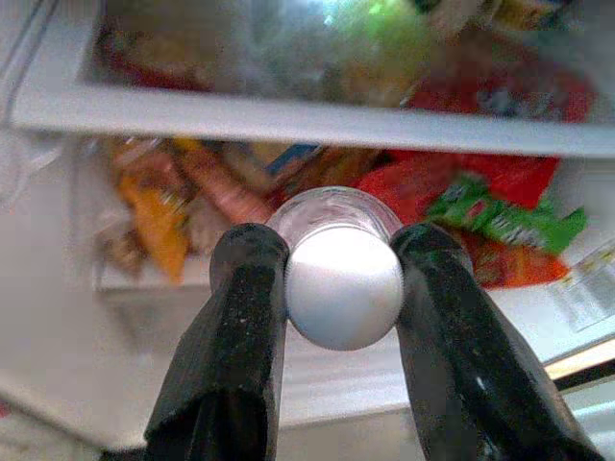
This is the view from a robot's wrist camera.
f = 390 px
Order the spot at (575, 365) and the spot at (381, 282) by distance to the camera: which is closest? spot at (381, 282)
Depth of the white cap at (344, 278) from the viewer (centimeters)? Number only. 8.3
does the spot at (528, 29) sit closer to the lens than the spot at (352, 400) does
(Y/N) Y.
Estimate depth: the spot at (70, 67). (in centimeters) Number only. 24.6
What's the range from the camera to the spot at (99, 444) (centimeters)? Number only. 49.2
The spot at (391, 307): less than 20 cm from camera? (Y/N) Y.
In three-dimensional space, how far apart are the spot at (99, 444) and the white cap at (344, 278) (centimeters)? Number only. 55.9
